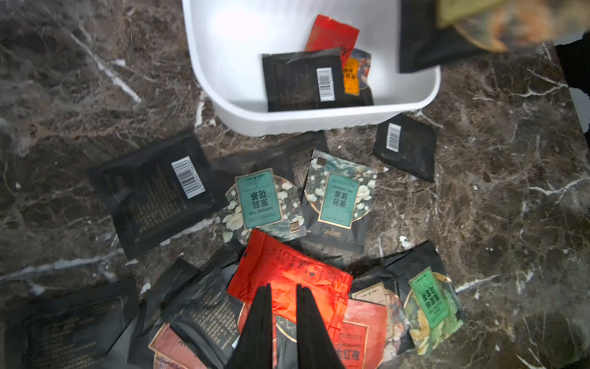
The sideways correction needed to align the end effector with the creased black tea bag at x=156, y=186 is 12 centimeters left.
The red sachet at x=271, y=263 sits 18 centimeters from the camera.
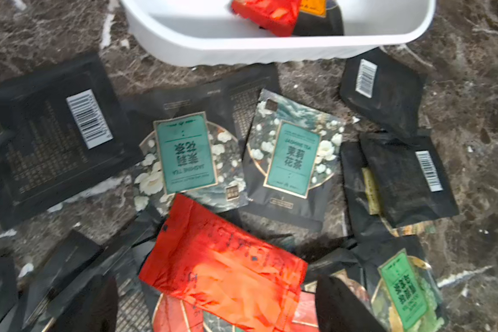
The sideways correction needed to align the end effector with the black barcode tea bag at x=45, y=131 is 11 centimeters left.
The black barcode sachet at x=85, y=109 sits 19 centimeters from the camera.
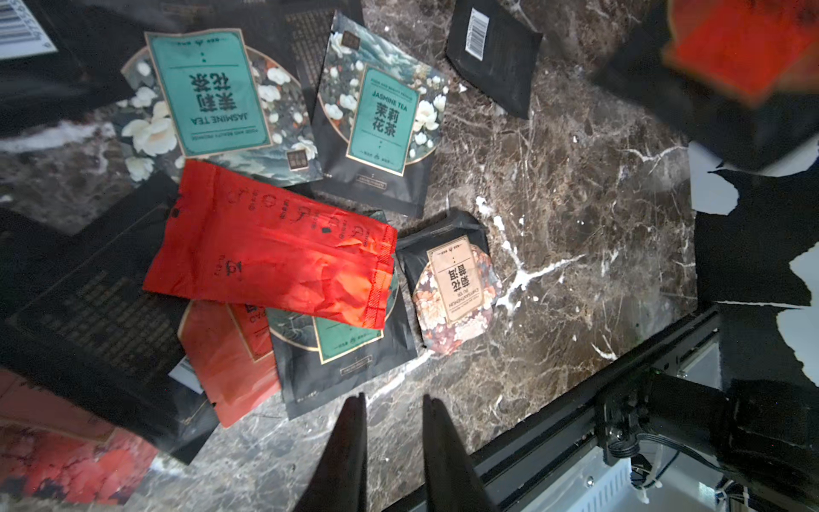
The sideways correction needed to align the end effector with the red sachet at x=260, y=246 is 6 centimeters left.
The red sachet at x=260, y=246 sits 12 centimeters from the camera.
